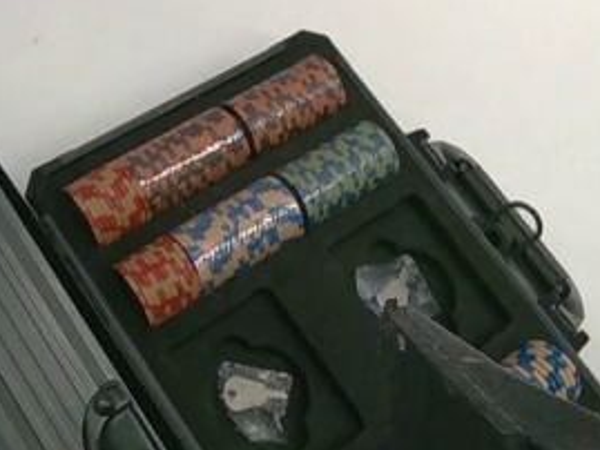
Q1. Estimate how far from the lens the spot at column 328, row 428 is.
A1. 459mm

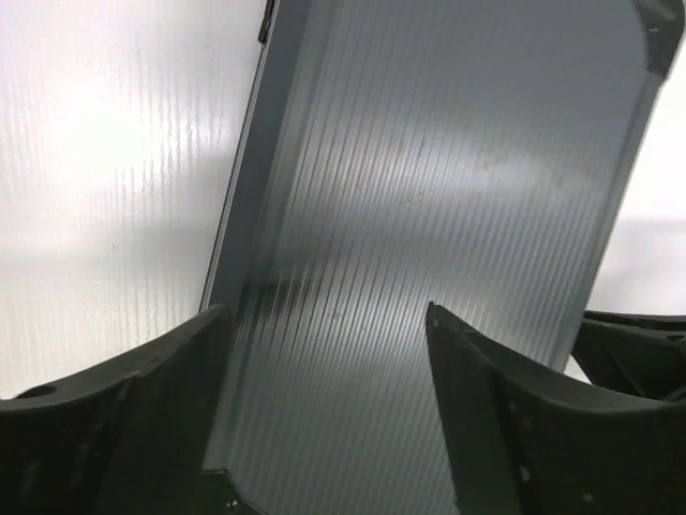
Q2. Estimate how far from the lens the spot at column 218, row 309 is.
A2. 139mm

